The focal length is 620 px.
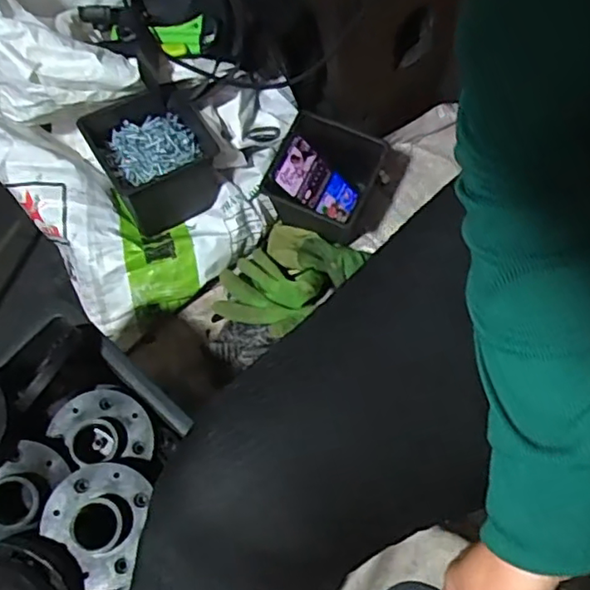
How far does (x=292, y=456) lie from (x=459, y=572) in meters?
0.14

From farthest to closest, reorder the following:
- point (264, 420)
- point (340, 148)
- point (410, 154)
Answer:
point (410, 154) > point (340, 148) > point (264, 420)

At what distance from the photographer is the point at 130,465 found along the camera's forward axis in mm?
537

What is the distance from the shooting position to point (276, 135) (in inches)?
32.37

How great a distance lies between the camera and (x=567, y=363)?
333mm

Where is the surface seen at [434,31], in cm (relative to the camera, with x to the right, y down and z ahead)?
(18.8, -35.6, 83.6)

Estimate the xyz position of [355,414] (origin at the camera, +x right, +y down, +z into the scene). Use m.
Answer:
(0.037, 0.072, 0.375)

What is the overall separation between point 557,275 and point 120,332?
23.99 inches

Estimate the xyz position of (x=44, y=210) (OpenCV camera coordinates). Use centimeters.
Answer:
(-31.7, -10.7, 78.3)

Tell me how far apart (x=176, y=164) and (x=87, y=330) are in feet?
0.78

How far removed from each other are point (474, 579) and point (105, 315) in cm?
57.3

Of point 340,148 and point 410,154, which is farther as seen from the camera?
point 410,154

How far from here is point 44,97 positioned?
720 mm

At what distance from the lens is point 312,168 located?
80.8 cm

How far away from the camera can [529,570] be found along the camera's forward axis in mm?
353

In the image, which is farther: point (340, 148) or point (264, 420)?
point (340, 148)

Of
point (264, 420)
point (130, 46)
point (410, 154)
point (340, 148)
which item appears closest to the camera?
point (264, 420)

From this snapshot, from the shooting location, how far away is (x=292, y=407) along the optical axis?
36.4cm

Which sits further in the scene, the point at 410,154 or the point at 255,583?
the point at 410,154

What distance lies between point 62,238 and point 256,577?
575 mm

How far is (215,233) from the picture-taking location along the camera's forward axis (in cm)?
82.0

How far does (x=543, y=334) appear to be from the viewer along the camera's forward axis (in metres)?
0.33

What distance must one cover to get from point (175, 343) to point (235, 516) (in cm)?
50.0
